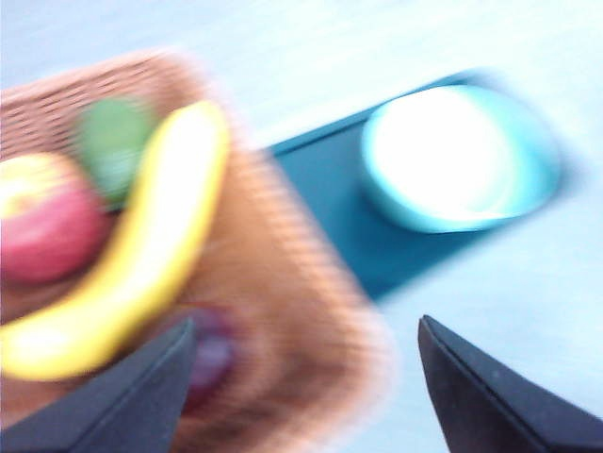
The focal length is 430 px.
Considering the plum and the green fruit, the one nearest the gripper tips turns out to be the plum.
